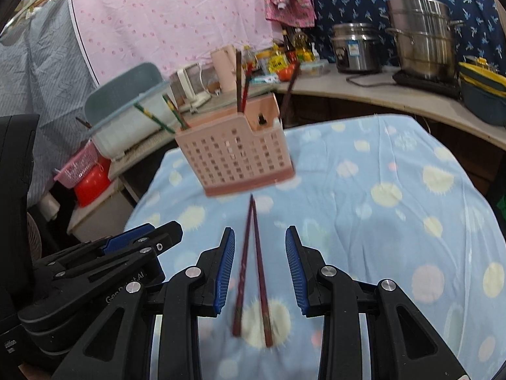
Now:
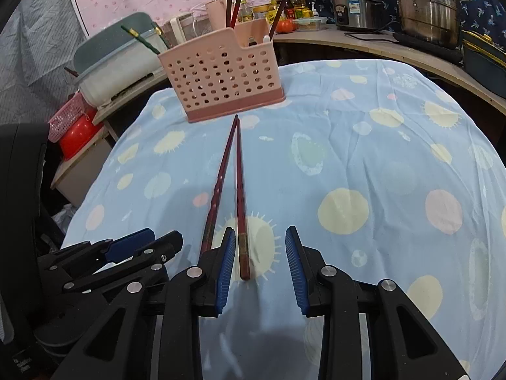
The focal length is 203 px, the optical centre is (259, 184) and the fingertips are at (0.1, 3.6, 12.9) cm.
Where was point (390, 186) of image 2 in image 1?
[383, 268]
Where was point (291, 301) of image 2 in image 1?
[304, 352]
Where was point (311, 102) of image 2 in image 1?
[319, 182]
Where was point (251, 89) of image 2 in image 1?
[263, 169]
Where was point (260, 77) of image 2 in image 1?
[271, 158]
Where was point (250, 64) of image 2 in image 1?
[262, 148]
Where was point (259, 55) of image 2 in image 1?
[270, 139]
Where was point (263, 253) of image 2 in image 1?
[281, 328]
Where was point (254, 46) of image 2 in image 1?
[264, 128]
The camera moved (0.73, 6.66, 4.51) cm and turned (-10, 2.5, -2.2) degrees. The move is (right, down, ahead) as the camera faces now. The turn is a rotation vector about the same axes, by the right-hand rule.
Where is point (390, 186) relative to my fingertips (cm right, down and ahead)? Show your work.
In image 1: (383, 268)
Lens distortion: too large to triangulate
Estimated depth ≈ 16.4 cm
Right of the camera ≈ 12.4 cm
Down from the camera ≈ 0.2 cm
Offset = (right, down, depth) − fingertips = (12.4, 0.2, 16.4) − (0.1, 3.6, 12.9) = (12.3, -3.4, 3.5) cm
Between the fingers? no
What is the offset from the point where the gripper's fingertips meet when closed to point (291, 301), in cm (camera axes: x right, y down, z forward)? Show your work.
In image 1: (304, 352)
Lens distortion: too large to triangulate
Estimated depth ≈ 12.5 cm
Right of the camera ≈ 2.3 cm
Down from the camera ≈ 8.3 cm
Offset = (right, down, depth) − fingertips = (2.3, 8.3, 12.5) − (0.1, 3.6, 12.9) = (2.2, 4.7, -0.4) cm
Between the fingers? no
